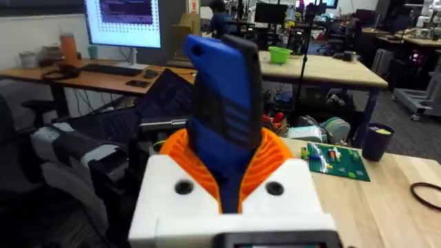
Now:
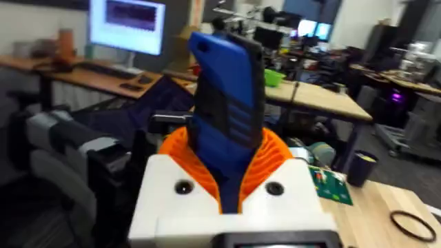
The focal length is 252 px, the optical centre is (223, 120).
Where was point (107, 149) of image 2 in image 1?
[108, 157]
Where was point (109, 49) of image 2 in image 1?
[111, 48]
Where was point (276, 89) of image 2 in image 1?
[285, 66]
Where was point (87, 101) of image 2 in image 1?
[100, 101]
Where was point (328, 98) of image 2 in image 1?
[340, 69]
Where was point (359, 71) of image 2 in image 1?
[371, 35]
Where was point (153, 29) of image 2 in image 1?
[150, 22]
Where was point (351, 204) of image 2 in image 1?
[368, 180]
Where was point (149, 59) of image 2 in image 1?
[152, 52]
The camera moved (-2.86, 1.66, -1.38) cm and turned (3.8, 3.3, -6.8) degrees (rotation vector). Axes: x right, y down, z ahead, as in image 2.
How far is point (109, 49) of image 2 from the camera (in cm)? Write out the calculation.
In image 1: (111, 48)
Lens distortion: small
With the camera's turn undone = (111, 48) rotated by (-3.8, -3.3, 6.8) degrees = (104, 50)
Shift in x = 104 − 109 = -5 px, too small to triangulate
Depth ≈ 227.2 cm
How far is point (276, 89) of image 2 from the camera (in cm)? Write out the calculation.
In image 1: (285, 66)
Lens distortion: small
With the camera's turn undone = (285, 66) rotated by (-3.8, -3.3, 6.8) degrees = (274, 90)
Shift in x = 274 − 276 = -2 px, too small to triangulate
Depth ≈ 235.7 cm
